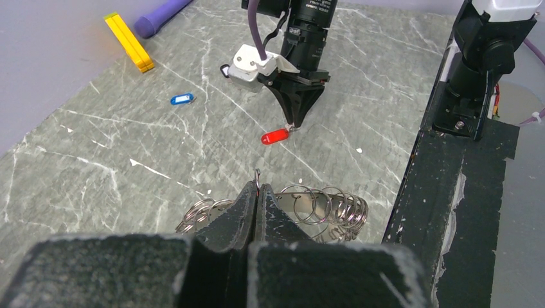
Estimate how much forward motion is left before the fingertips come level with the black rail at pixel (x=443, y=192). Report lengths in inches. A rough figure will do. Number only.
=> 5
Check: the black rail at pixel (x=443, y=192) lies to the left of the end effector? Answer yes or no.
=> no
